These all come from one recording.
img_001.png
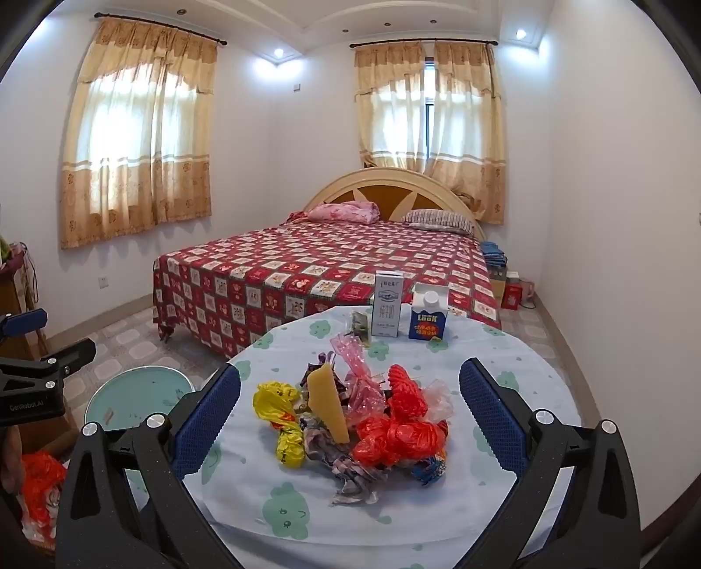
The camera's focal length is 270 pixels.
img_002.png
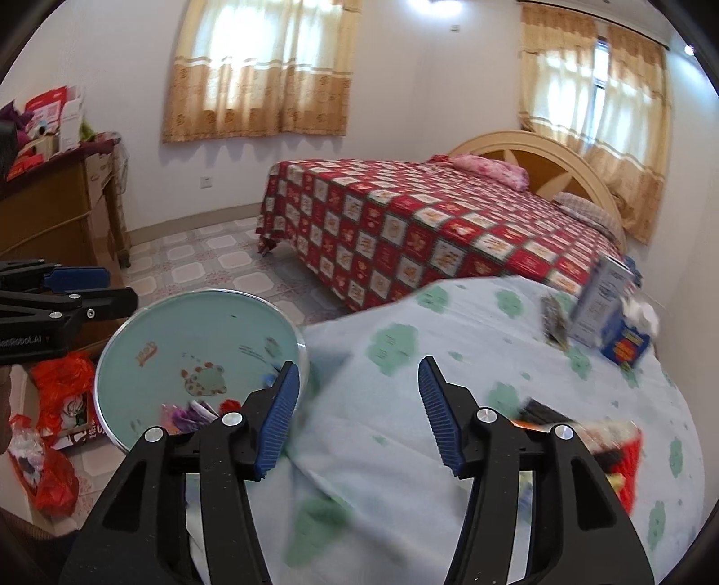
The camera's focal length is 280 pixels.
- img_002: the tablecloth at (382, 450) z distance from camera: 0.16m
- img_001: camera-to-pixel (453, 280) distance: 0.92m
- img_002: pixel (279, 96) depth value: 1.63m
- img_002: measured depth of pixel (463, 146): 2.32m
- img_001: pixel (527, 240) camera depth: 2.17m
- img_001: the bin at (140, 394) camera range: 0.38m
